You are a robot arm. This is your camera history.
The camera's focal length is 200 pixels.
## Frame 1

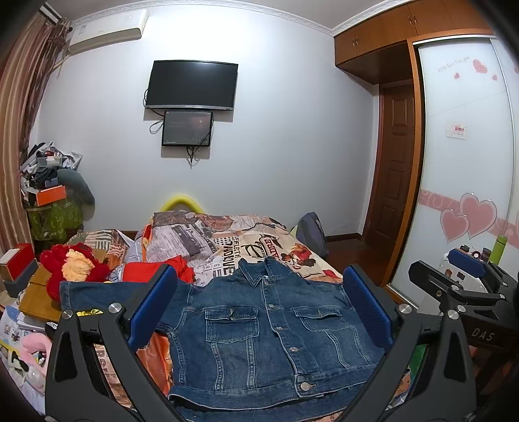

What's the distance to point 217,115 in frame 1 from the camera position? About 4.8 ft
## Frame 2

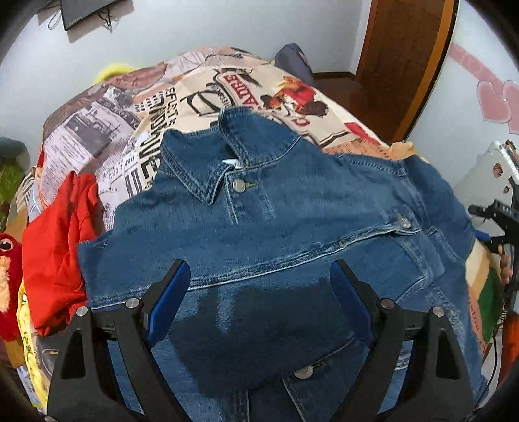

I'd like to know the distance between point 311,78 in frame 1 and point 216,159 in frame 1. About 4.1 ft
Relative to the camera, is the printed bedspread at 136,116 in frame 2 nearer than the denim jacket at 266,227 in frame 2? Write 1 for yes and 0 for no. 0
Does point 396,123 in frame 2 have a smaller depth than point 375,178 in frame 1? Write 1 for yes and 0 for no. 1
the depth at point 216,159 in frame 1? About 5.2 ft
